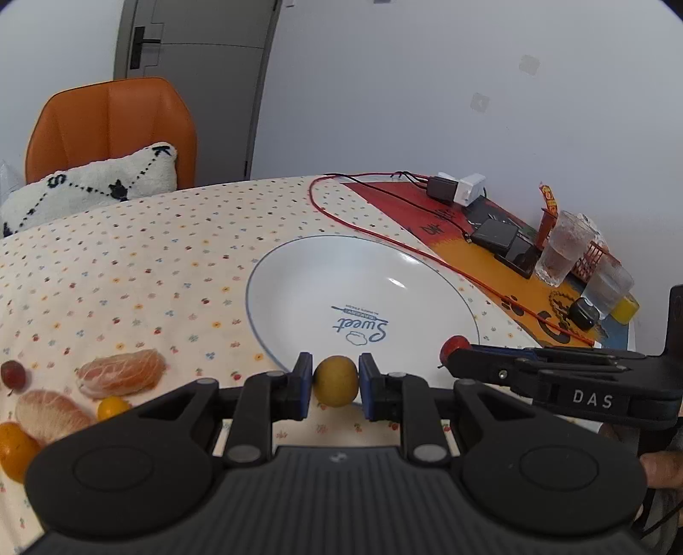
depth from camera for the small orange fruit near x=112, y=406 15.7 centimeters
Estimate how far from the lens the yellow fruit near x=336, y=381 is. 13.3 centimeters
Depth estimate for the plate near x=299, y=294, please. 30.3 centimeters
